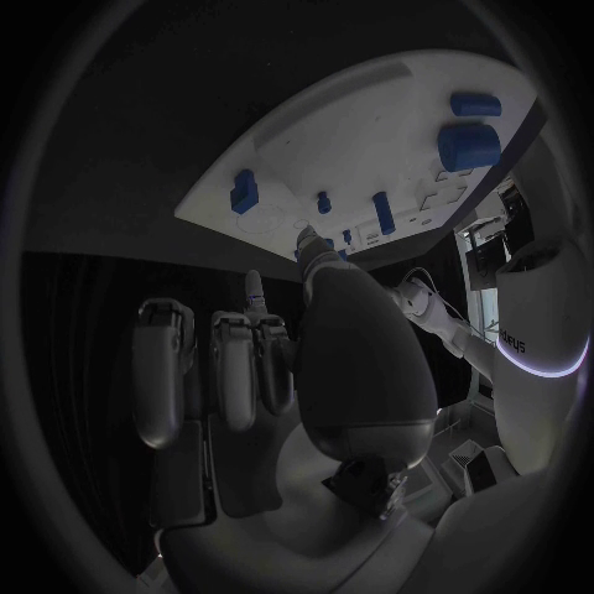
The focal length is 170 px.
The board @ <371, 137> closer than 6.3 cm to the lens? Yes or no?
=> No.
